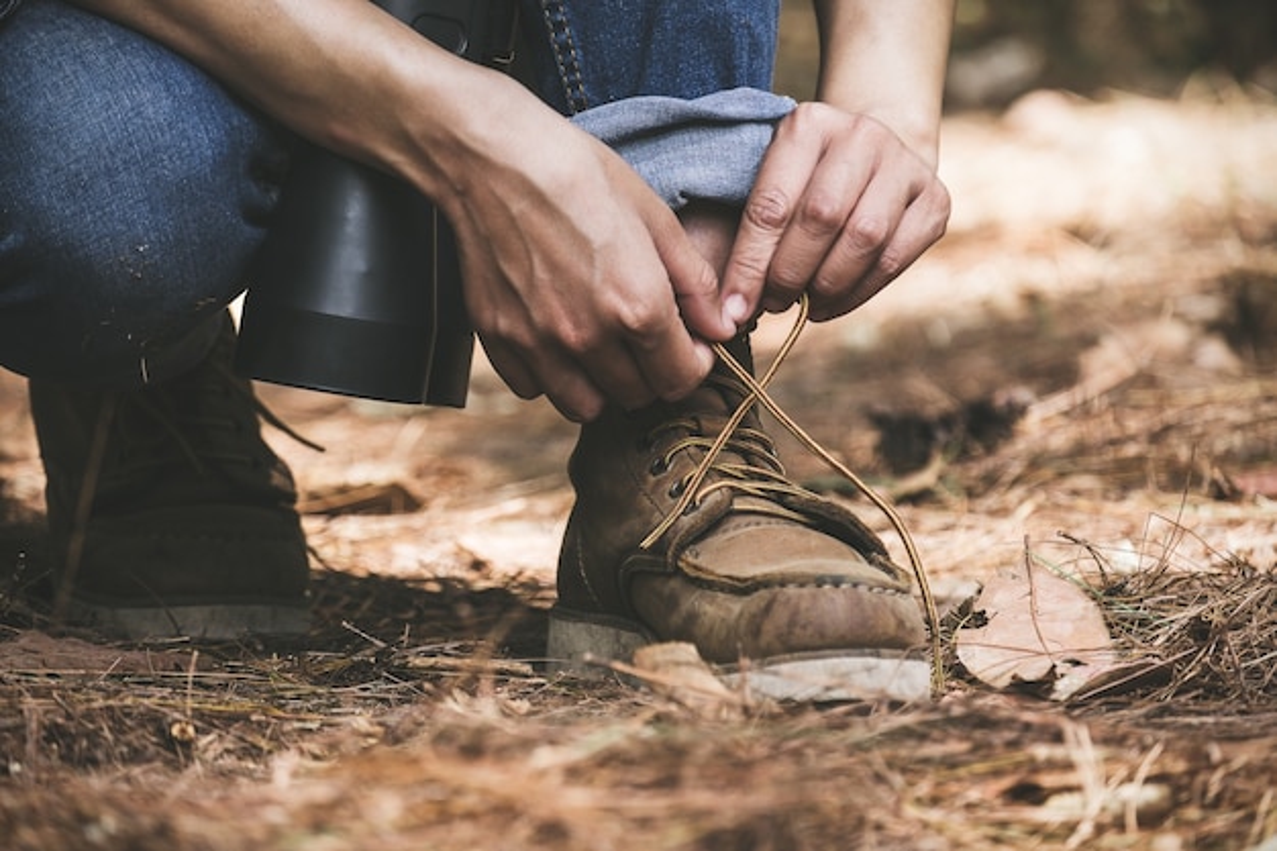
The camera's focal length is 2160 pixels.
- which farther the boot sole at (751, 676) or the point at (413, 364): the point at (413, 364)
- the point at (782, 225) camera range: 114.5 cm
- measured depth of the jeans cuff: 117.4 cm
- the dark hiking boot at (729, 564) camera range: 111.6 cm
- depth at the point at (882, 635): 106.0 cm
